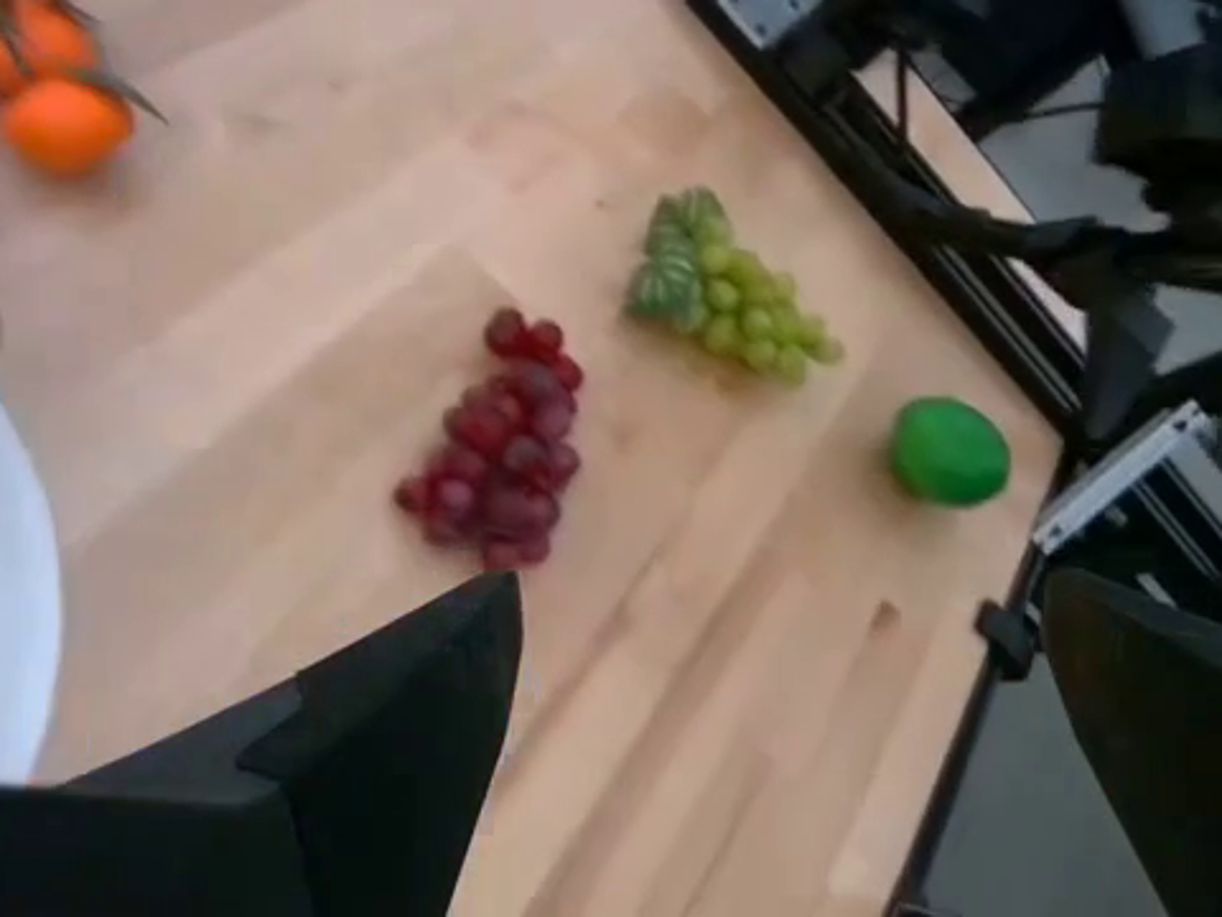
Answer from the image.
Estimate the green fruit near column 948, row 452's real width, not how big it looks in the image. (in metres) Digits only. 0.078
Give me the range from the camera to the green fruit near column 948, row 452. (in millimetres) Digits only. 519
